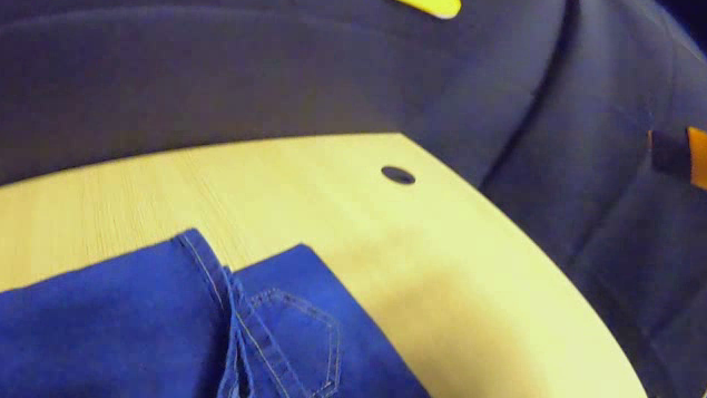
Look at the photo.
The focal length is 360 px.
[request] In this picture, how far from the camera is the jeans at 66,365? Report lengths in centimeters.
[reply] Its depth is about 15 cm.
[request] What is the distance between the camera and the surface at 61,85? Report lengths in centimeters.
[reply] About 23 cm from the camera.
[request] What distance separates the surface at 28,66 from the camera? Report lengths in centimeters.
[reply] Somewhere near 19 cm.
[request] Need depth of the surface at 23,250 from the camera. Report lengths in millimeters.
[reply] Close to 226 mm.
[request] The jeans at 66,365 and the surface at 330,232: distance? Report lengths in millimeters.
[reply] Roughly 276 mm in a straight line.
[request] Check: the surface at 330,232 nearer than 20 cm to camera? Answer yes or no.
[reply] no
